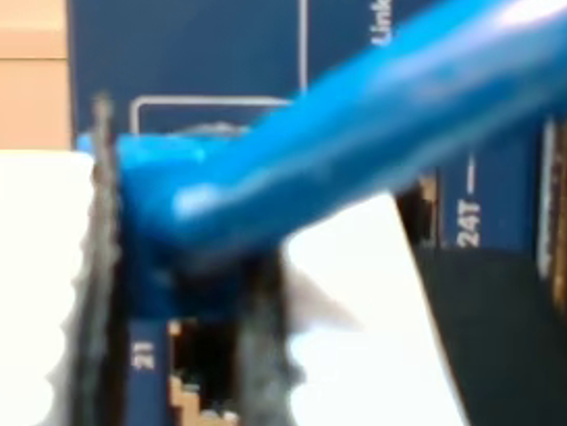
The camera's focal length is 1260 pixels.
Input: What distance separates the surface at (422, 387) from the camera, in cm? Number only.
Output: 7.9
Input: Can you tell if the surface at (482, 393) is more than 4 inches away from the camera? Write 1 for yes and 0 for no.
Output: 0
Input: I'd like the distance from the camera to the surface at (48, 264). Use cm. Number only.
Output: 9.0
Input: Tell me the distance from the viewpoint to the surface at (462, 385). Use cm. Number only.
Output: 7.9
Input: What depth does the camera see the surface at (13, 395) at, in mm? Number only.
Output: 75
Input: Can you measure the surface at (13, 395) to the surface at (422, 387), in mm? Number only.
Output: 25
